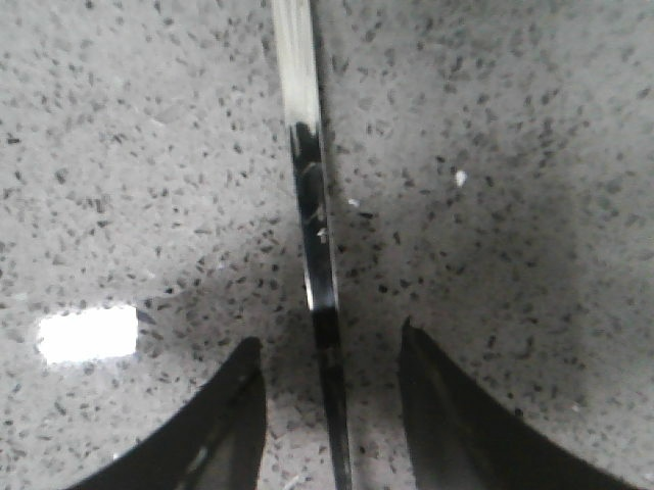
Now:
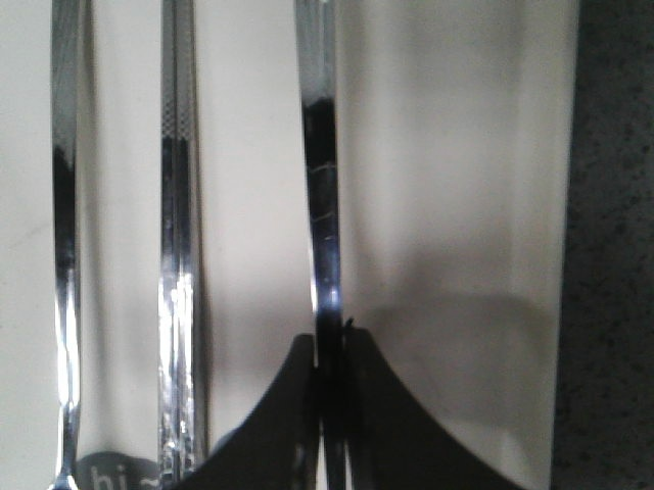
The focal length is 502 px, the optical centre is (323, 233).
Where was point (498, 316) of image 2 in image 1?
out of view
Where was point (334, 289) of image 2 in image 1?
moved
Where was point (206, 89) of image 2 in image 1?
out of view
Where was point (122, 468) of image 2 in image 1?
out of view
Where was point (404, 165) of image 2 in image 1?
out of view
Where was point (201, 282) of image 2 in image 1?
out of view
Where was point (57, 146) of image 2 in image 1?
out of view
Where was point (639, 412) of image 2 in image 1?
out of view
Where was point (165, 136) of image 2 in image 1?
out of view
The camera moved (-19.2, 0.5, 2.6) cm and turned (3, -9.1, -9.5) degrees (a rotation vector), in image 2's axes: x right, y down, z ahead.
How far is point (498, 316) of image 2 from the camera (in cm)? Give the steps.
In image 1: out of view, so can't triangulate
Depth by eye: about 12.6 cm
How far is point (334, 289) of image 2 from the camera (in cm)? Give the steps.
In image 1: it moved, so can't triangulate
Depth by eye: about 12.4 cm
